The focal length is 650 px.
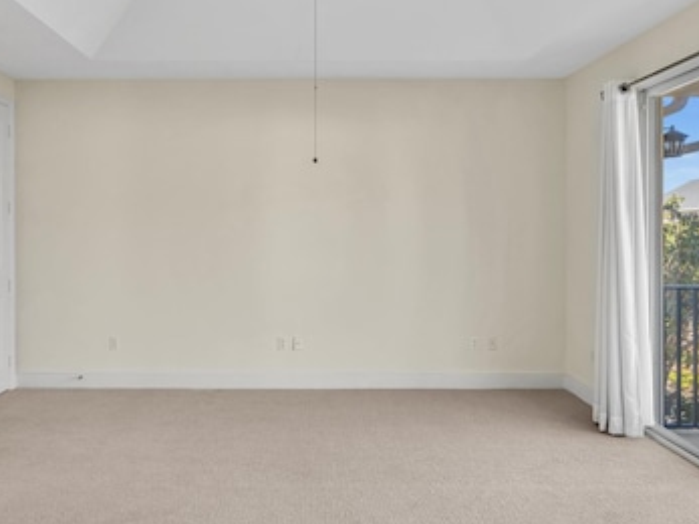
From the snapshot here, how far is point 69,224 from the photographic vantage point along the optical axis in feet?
18.1

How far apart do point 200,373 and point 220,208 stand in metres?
1.46

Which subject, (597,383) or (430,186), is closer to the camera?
(597,383)

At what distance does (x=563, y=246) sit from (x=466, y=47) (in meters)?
1.97

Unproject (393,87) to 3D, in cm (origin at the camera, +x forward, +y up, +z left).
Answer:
(567, 153, -37)

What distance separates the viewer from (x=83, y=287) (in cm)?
553

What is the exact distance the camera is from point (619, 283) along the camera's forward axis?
14.9ft

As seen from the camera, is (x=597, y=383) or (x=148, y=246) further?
(x=148, y=246)

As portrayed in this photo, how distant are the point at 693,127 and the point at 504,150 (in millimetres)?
1755

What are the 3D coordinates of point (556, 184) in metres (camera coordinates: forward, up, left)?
(5.79, 0.68, -1.79)

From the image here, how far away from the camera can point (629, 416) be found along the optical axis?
451cm

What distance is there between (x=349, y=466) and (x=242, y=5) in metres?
3.22

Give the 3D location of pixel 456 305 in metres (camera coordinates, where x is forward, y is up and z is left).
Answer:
(5.77, -0.38, -0.92)

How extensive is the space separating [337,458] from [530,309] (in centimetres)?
261

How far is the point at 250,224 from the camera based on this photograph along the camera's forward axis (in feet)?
18.5

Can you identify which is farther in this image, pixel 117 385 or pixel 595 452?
pixel 117 385

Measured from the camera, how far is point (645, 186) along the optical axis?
4.61 metres

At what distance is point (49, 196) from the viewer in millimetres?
5483

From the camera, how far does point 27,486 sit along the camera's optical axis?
3.41 metres

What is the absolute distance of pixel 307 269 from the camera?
5.68 m

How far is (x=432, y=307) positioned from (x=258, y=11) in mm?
2851
